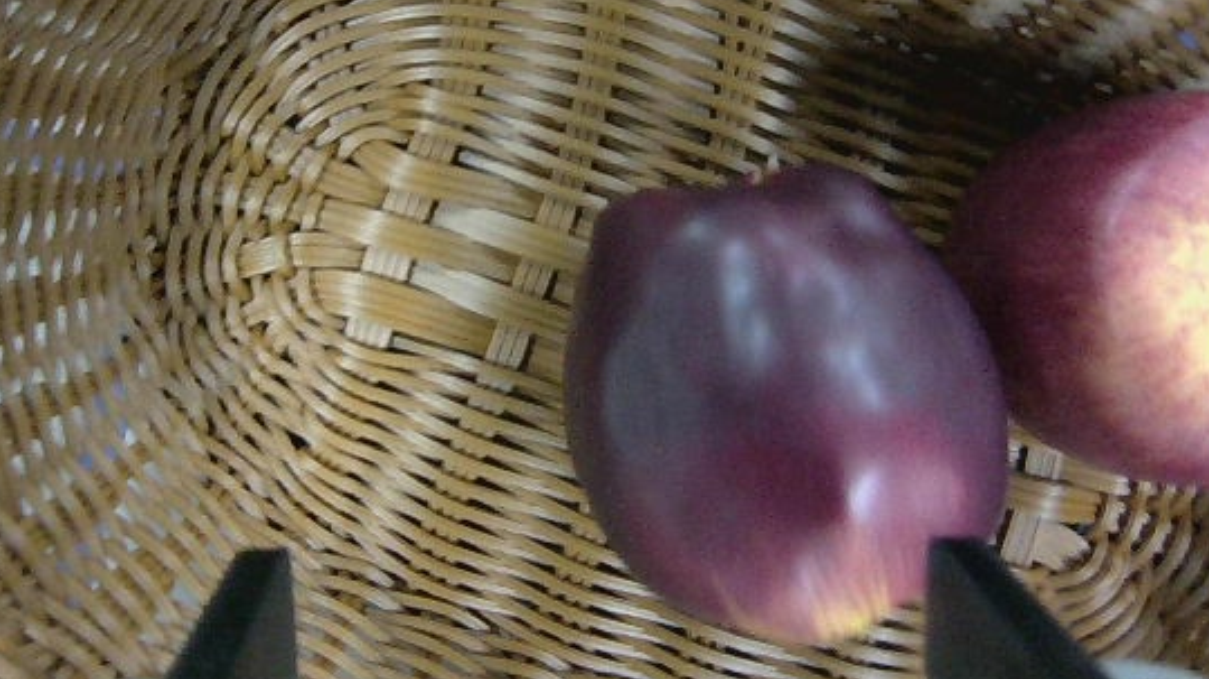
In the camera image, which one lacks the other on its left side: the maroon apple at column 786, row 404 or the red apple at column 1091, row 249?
the maroon apple

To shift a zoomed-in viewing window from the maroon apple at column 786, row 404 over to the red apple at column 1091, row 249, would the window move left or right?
right

